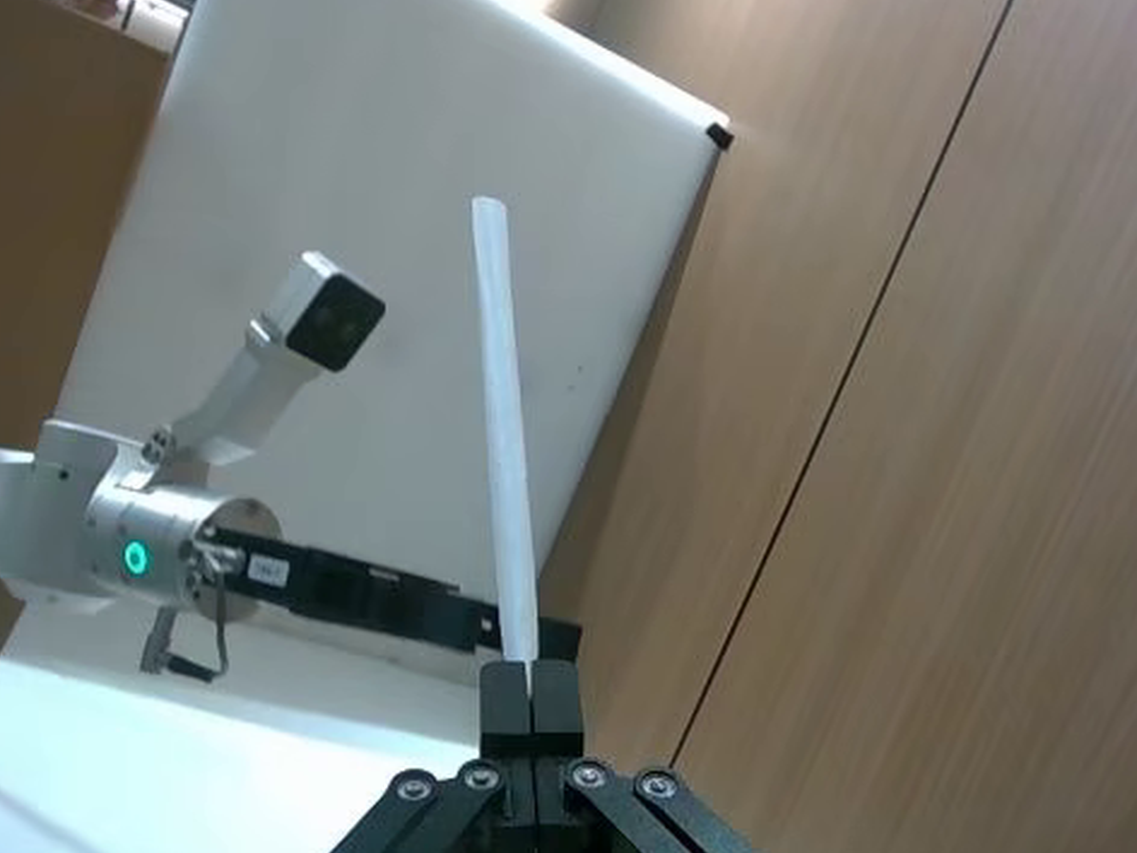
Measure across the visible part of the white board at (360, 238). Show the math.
Actual span ≈ 49.7 cm
Edge pixels: (148, 149), (630, 352)
Span in pixels = √((630 - 148)² + (352 - 149)²) = 523 px
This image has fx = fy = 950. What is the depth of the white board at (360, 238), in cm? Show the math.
Distance from the camera = focal length × actual span / span in pixels = 950 × 49.7 / 523 = 90.3 cm
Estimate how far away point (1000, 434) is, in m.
0.536
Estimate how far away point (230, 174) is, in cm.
83.7
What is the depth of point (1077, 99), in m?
0.562
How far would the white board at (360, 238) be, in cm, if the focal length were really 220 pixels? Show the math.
Distance from the camera = focal length × actual span / span in pixels = 220 × 49.7 / 523 = 20.9 cm
